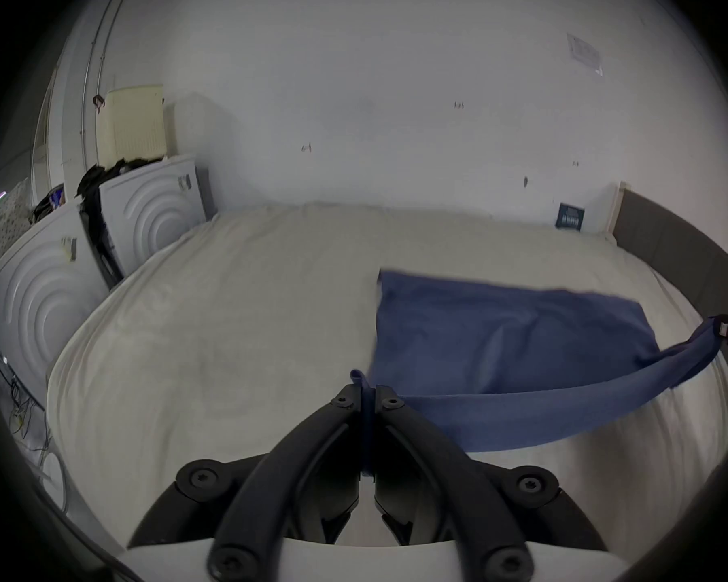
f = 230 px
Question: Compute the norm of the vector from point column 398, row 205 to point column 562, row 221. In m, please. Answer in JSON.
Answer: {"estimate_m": 0.832}

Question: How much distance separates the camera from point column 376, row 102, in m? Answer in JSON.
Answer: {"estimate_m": 0.715}

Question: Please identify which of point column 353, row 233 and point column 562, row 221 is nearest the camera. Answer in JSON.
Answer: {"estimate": "point column 353, row 233"}

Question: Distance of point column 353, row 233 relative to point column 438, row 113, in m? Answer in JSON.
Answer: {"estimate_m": 0.632}

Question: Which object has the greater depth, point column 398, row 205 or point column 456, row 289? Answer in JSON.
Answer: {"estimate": "point column 398, row 205"}

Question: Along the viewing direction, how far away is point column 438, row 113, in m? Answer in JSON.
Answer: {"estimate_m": 0.699}

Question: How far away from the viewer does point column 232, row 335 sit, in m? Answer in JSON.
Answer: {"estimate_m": 0.316}

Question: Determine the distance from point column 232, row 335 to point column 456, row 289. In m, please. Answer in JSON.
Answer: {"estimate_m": 0.378}

